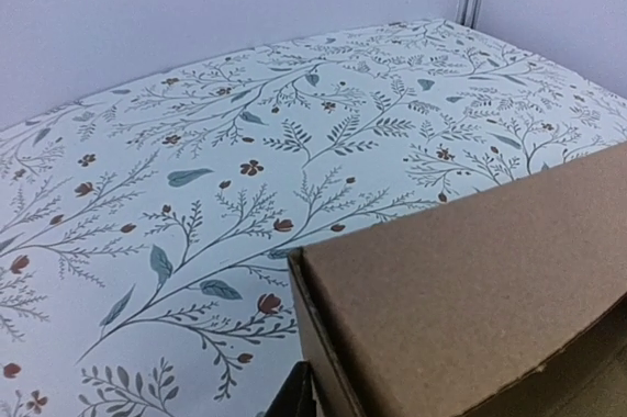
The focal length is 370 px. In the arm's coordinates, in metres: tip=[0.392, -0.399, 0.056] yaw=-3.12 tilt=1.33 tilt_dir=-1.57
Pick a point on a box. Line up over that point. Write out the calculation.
Box: pixel (472, 320)
Where the gripper would land: (349, 379)
Offset right in the image ~ 0.020 m
Offset up in the image ~ -0.006 m, ignoring height (the point only appears above the landing spot because of the viewpoint)
Image right, in the arm's axes = (cos(yaw), sin(yaw)) = (cos(-3.12), sin(-3.12)) = (-1.000, -0.022)
Image up, in the arm's axes = (-sin(yaw), cos(yaw)) = (0.022, -1.000)
Move = offset right * image right + offset up * image up = 0.020 * (-1.000, -0.022) + (-0.006) * (0.022, -1.000) = (-0.020, 0.006) m
Goal = tip + move = (0.392, -0.399) + (-0.020, 0.006) = (0.372, -0.393) m
Distance to move = sqrt((-0.020)**2 + 0.006**2) = 0.021 m
Lined up to begin with (within 0.02 m)? 0.021 >= 0.02, so no
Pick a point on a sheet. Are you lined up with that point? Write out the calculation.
Sheet: pixel (161, 192)
Where the gripper would land: (349, 379)
Offset right in the image ~ -0.119 m
Offset up in the image ~ 0.135 m
Image right, in the arm's axes = (cos(yaw), sin(yaw)) = (cos(-3.12), sin(-3.12)) = (-1.000, -0.022)
Image up, in the arm's axes = (-sin(yaw), cos(yaw)) = (0.022, -1.000)
Move = offset right * image right + offset up * image up = -0.119 * (-1.000, -0.022) + 0.135 * (0.022, -1.000) = (0.122, -0.132) m
Goal = tip + move = (0.392, -0.399) + (0.122, -0.132) = (0.514, -0.531) m
Distance to move = sqrt(0.122**2 + (-0.132)**2) = 0.180 m
Lined up (within 0.02 m)? 0.180 >= 0.02, so no
